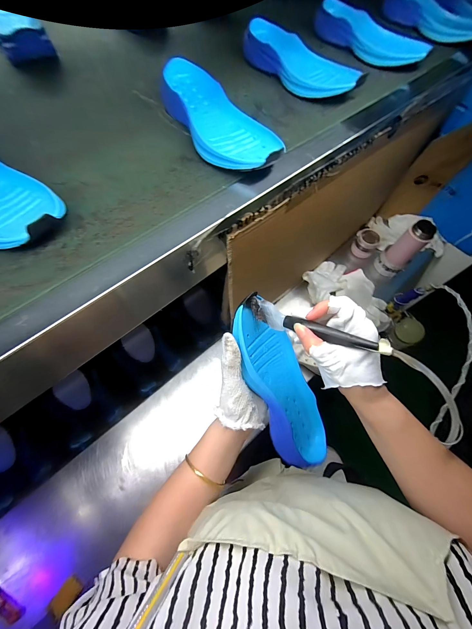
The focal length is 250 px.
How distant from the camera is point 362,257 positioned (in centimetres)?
82.2

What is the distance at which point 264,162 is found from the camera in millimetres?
320

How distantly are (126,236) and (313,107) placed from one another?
0.393 metres

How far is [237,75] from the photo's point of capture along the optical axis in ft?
1.541

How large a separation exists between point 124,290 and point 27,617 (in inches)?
25.90

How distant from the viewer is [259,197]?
1.098 feet

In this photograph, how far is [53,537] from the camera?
0.503 meters

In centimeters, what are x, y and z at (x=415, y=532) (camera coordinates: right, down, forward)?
(15.0, 18.2, 21.2)

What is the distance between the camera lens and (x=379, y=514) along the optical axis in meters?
0.238

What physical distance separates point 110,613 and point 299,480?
0.221m

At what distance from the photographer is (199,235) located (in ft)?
0.986

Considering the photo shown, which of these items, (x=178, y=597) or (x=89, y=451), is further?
(x=89, y=451)

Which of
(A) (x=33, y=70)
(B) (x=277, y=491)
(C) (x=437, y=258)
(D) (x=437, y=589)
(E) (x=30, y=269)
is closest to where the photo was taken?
(D) (x=437, y=589)

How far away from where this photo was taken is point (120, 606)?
0.205 meters

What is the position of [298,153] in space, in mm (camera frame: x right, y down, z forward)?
(91, -235, 370)

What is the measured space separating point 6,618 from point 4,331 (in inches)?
23.24

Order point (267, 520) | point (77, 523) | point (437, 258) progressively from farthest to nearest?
1. point (437, 258)
2. point (77, 523)
3. point (267, 520)

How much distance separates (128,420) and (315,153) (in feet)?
2.104

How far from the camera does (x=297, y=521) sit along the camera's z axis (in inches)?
9.35

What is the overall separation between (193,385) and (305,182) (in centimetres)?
50.1

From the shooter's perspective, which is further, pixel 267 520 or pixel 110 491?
pixel 110 491

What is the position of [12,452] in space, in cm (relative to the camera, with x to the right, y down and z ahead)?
(-51.0, 31.5, 58.0)

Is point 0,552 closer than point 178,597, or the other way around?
point 178,597
